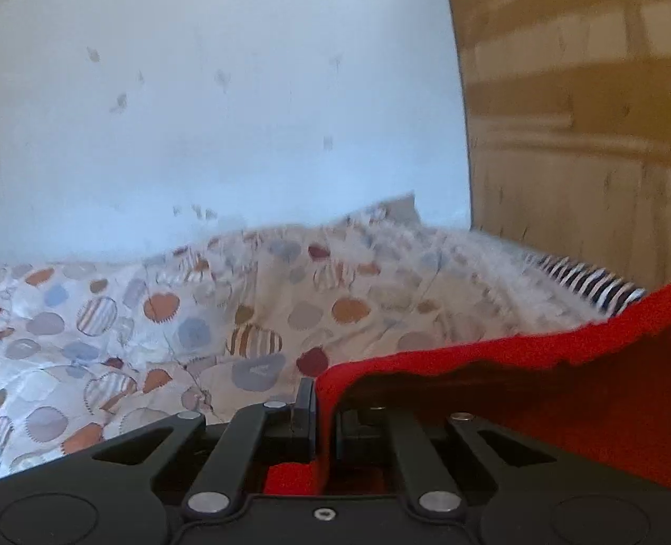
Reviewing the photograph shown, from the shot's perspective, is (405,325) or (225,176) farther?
(225,176)

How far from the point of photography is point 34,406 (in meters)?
0.372

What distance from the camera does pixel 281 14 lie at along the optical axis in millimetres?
1286

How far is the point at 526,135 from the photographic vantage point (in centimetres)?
120.9

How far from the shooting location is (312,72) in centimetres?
137.9

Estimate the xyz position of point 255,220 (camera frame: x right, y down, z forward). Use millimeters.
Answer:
(-301, -199, 1477)

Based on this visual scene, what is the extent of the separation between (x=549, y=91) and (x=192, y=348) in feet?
4.030

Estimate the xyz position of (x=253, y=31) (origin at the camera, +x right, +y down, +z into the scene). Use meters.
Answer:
(-0.303, -0.920, 1.282)

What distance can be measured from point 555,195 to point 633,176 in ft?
1.109

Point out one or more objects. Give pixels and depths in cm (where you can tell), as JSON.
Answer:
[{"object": "red knitted garment", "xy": [558, 394]}, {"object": "patterned bedspread", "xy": [120, 331], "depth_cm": 54.5}]

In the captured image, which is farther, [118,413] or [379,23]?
[379,23]

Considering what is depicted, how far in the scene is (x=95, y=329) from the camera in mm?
551

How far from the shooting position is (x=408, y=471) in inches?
2.72

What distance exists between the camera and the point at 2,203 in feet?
3.881

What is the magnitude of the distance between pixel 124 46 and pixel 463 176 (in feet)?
4.901

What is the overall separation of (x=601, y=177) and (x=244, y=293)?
3.275 ft

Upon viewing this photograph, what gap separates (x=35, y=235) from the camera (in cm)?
126.0

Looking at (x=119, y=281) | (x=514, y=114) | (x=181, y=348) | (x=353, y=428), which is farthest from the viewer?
(x=514, y=114)
